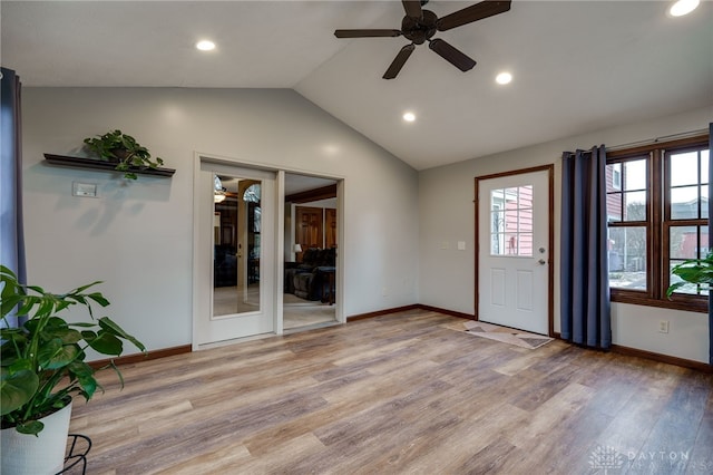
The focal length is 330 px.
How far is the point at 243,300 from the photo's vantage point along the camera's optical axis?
12.8 ft

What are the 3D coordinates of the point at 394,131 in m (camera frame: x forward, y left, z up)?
(4.57, -0.54, 1.48)

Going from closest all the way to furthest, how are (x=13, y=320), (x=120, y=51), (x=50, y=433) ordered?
1. (x=50, y=433)
2. (x=13, y=320)
3. (x=120, y=51)

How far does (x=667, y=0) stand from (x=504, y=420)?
3008 millimetres

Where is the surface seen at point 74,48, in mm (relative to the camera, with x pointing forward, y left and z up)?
(2240, 1931, 1291)

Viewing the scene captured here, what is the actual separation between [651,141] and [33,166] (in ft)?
18.6

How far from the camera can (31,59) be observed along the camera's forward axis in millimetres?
2281

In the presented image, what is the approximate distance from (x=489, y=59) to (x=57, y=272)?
421cm

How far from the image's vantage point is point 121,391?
2.51 meters

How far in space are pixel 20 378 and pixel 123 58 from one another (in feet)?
7.85

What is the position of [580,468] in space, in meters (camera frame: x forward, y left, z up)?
(1.71, -1.17, -1.21)

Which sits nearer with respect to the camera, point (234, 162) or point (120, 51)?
point (120, 51)

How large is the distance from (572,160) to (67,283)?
525cm

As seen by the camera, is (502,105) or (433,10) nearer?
(433,10)

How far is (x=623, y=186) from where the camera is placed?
141 inches

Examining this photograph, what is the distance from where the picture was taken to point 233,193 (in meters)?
3.89

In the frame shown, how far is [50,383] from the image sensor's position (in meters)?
1.36

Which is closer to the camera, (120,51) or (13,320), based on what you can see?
(13,320)

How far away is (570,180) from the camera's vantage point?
379 cm

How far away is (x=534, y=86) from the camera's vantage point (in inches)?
127

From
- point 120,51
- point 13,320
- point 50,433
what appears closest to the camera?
point 50,433

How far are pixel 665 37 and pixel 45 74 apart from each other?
473cm

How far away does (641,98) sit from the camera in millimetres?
3094
